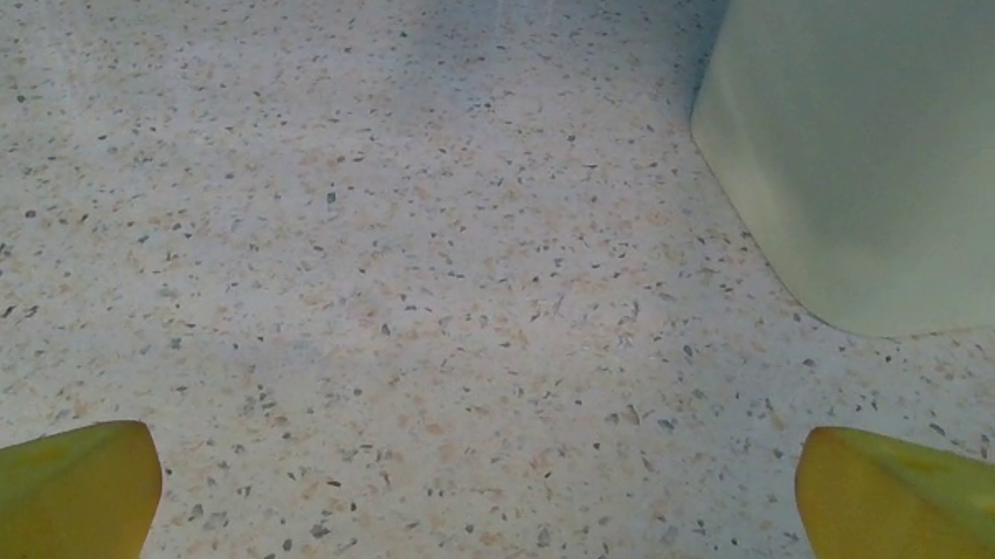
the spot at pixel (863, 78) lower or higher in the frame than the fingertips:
Higher.
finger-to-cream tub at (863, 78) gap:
143 millimeters.
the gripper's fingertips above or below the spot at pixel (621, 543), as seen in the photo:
Above.
